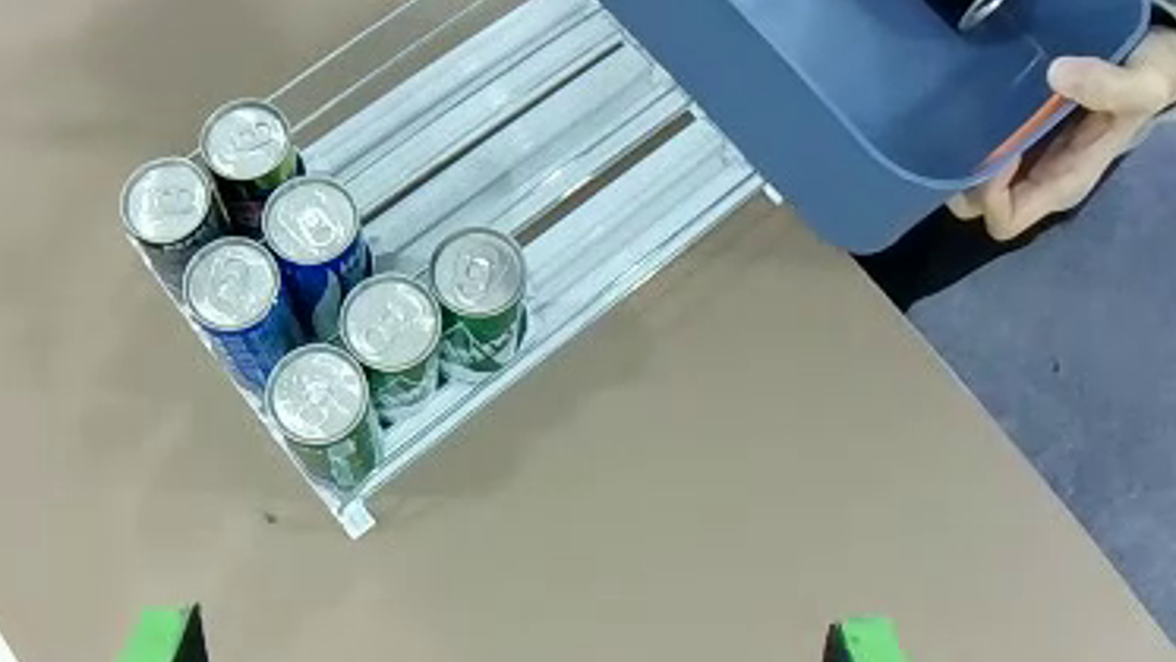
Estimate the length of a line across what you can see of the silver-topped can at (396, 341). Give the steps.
Real size ≈ 4.5 cm
Opposite edges: (360, 360), (438, 321)
Size in pixels = √((438 − 360)² + (360 − 321)²) = 87 px
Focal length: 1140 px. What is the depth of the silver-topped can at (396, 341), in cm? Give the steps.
Distance from the camera = focal length × real size / size in pixels = 1140 × 4.5 / 87 = 59.0 cm
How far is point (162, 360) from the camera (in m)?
0.71
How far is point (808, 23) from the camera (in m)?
0.57
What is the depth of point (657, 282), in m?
0.74
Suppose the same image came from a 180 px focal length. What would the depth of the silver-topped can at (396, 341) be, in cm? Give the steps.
Distance from the camera = focal length × real size / size in pixels = 180 × 4.5 / 87 = 9.3 cm
